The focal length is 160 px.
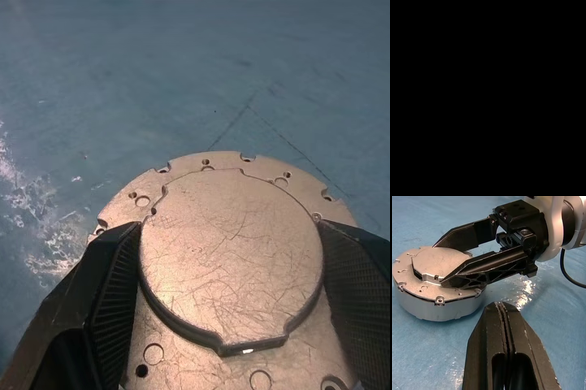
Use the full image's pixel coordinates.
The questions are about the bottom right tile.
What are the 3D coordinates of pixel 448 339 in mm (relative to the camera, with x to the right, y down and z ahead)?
(-37, 43, 144)

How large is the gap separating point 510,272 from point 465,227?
0.069m

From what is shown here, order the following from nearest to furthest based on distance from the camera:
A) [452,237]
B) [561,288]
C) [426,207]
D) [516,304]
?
[452,237] < [516,304] < [561,288] < [426,207]

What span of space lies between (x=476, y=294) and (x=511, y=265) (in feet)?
0.127

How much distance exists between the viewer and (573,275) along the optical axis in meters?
0.289

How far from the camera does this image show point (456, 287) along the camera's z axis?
0.138 metres

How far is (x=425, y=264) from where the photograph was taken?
0.476 feet

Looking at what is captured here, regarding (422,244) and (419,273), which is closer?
(419,273)

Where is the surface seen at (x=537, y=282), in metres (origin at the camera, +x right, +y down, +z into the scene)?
(0.074, -0.017, 0.247)

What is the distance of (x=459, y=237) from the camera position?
0.166 m

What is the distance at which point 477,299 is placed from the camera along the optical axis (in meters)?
0.149

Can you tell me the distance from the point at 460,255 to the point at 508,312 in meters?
0.104

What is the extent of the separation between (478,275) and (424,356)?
81 mm

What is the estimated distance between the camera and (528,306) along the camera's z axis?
8.00 inches

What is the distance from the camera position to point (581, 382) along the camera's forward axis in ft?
0.469

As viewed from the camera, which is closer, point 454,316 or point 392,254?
point 454,316

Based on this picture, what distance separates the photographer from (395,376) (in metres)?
0.113
